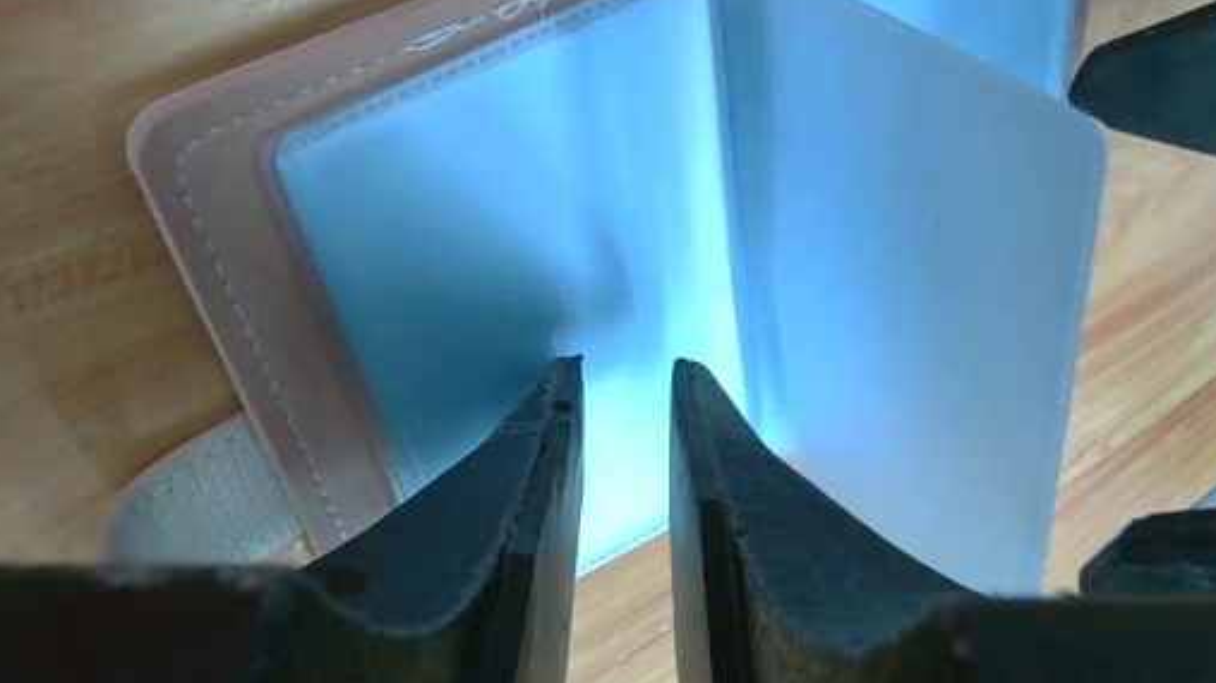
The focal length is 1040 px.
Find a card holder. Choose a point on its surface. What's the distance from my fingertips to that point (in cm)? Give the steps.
Where the fingertips would meet: at (623, 379), depth ≈ 14.9 cm
Card holder: at (708, 144), depth ≈ 15.3 cm
Ahead = object depth − fingertip depth = 15.3 − 14.9 = 0.4 cm
Right of the fingertips ≈ 1.3 cm
Down from the fingertips ≈ -3.4 cm
Distance = √(ahead² + right² + down²) = √(0.4² + 1.3² + (-3.4)²) = 3.7 cm
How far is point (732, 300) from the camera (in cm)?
17.0
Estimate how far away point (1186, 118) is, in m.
0.177
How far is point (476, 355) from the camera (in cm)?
14.2
